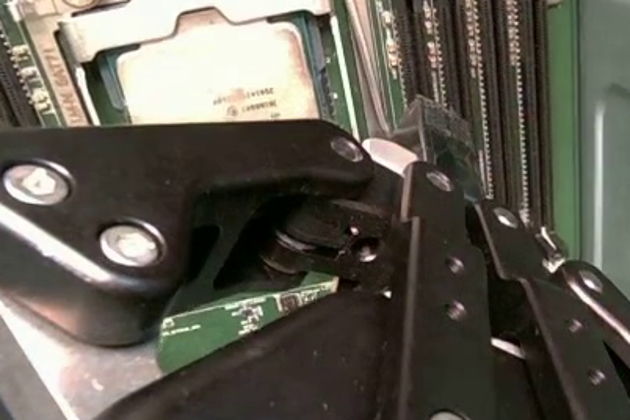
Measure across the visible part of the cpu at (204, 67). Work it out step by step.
True size ~ 4.4 cm
Edges: (116, 70), (308, 64)
Apparent size = sqrt((308 - 116)**2 + (70 - 64)**2) = 192 px
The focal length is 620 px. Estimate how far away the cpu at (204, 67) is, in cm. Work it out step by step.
Distance = focal length * true size / apparent size = 620 * 4.4 / 192 = 14.2 cm
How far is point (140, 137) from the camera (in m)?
0.09
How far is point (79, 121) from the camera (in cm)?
15.0
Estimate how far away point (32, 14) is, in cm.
13.7
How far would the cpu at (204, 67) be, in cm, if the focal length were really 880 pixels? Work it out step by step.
Distance = focal length * true size / apparent size = 880 * 4.4 / 192 = 20.2 cm
